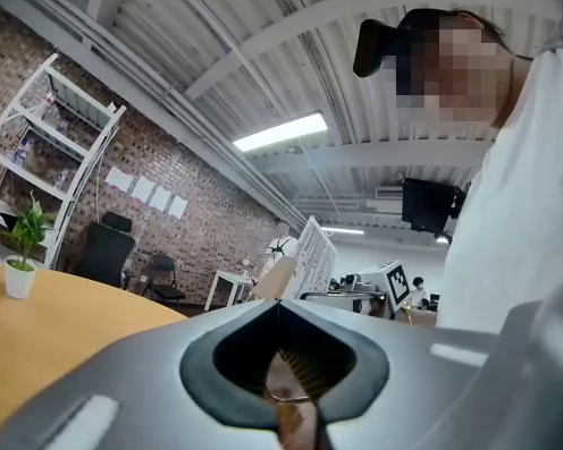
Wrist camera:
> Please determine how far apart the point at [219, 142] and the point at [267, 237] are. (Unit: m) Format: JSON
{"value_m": 2.51}
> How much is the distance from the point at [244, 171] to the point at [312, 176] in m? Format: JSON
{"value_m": 1.34}
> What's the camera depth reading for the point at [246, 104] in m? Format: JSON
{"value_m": 2.05}
